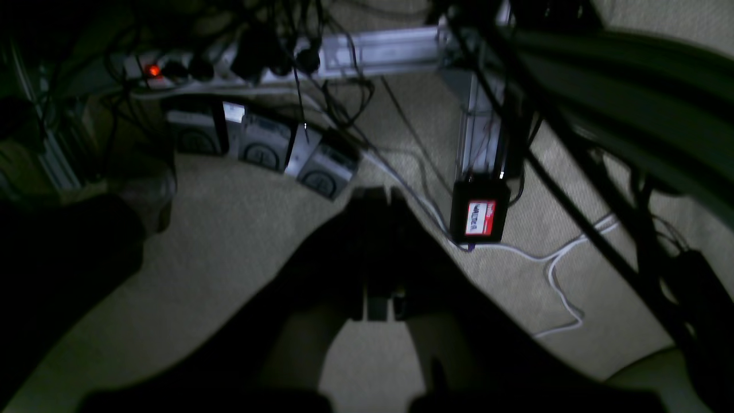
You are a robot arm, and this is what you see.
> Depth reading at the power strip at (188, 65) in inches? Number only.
18.3
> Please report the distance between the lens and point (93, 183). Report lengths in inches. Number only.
24.7
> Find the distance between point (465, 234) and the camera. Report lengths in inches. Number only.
24.1
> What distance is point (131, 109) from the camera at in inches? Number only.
22.6
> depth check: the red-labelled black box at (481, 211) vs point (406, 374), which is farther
point (406, 374)
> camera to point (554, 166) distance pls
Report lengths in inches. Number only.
25.8
